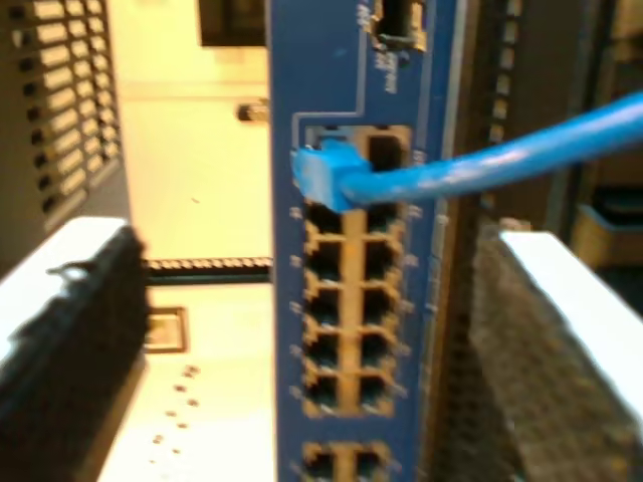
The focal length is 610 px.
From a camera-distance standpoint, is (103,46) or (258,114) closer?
(103,46)

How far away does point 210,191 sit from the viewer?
283.3 cm

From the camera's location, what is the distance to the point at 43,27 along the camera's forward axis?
38.7 centimetres

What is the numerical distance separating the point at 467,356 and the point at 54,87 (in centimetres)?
33.8

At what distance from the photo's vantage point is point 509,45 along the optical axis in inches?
5.37

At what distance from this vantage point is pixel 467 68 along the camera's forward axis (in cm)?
14.1

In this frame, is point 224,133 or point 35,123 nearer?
point 35,123

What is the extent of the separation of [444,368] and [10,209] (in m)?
0.267

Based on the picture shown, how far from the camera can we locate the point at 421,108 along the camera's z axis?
15.3cm

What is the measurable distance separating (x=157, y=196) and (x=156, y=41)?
0.681m

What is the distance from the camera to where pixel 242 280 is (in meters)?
0.843

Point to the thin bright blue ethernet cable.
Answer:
(482,166)

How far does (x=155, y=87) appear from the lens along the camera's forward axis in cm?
268.3

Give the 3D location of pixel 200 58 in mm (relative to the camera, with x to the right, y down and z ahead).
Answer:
(-555, -780, 2660)

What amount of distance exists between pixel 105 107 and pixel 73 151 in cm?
8.5

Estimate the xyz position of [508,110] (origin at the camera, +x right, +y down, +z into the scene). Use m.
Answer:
(0.042, -0.030, 0.142)

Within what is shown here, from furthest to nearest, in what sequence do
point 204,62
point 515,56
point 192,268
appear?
point 204,62, point 192,268, point 515,56

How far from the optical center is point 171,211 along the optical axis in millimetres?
2866
